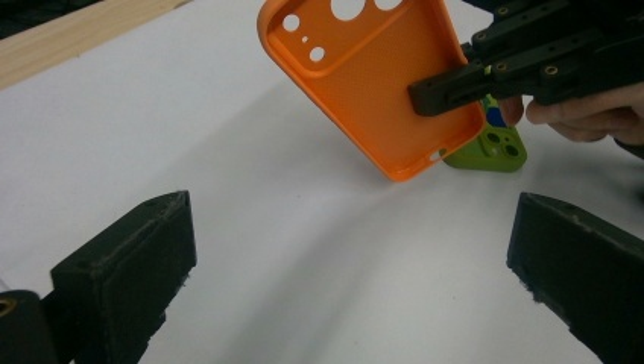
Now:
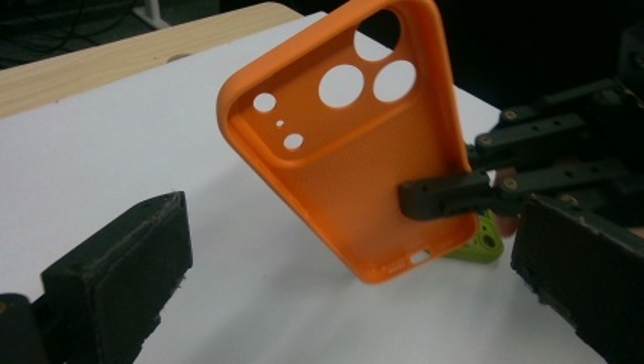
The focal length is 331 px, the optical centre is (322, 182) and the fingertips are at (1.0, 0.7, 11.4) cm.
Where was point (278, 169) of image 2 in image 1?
[309, 79]
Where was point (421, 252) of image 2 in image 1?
[438, 151]
